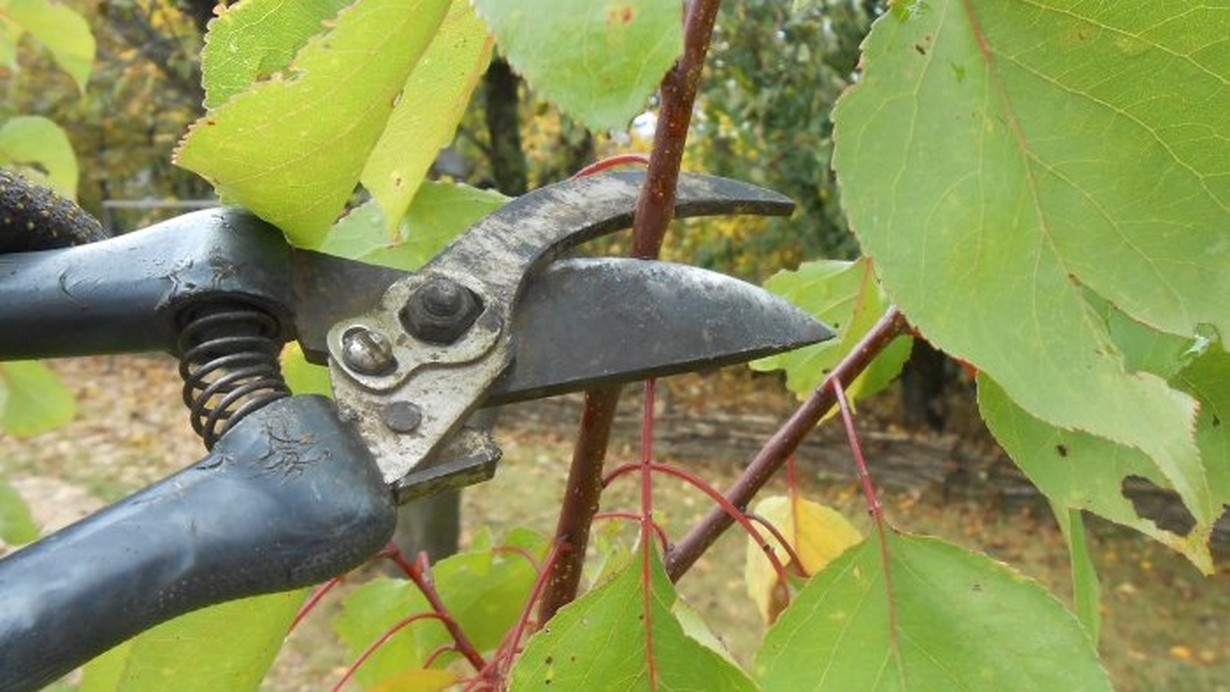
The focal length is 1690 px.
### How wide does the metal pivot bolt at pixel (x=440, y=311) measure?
It's about 1.3 centimeters across.

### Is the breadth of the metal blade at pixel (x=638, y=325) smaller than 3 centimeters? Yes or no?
Yes.

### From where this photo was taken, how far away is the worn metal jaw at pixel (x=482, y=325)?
Approximately 28.7 centimeters.

